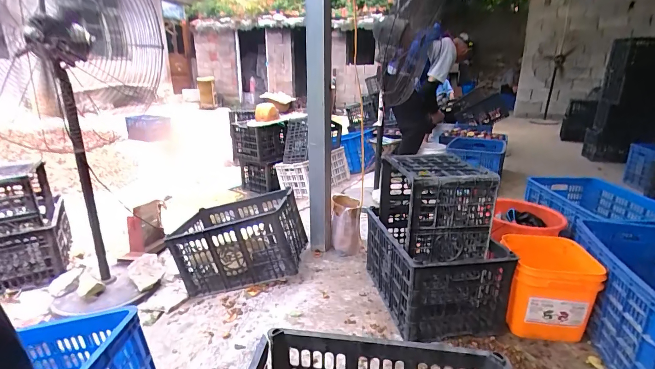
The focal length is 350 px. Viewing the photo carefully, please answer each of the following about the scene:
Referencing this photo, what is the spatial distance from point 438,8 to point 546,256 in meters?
1.48

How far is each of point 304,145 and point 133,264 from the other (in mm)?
1366

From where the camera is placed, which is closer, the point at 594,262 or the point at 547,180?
the point at 594,262

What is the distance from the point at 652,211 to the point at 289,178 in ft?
6.58

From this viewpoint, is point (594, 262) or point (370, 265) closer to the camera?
point (594, 262)

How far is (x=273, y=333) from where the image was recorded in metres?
0.73

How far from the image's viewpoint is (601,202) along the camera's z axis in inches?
64.74

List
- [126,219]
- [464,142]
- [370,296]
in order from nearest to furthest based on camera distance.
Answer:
[370,296] → [126,219] → [464,142]

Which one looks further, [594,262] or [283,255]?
[283,255]

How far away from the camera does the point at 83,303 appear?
137.4 centimetres

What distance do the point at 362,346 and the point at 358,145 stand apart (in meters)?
2.27

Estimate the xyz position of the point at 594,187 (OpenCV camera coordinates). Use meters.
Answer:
(1.295, 0.012, 1.676)

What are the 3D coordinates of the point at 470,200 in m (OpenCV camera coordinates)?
(0.455, 0.052, 1.100)

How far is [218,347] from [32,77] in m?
1.09

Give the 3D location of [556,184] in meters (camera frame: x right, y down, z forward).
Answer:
(1.136, -0.001, 1.713)

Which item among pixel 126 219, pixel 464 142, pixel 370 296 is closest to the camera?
pixel 370 296

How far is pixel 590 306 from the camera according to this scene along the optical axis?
1.03 meters

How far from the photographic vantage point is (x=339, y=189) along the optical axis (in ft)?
8.76

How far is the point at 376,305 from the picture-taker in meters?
1.24

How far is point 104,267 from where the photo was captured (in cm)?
151.4

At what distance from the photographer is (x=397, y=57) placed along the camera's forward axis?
1892 mm

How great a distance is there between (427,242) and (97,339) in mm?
924

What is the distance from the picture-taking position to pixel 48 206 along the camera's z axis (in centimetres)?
173.6
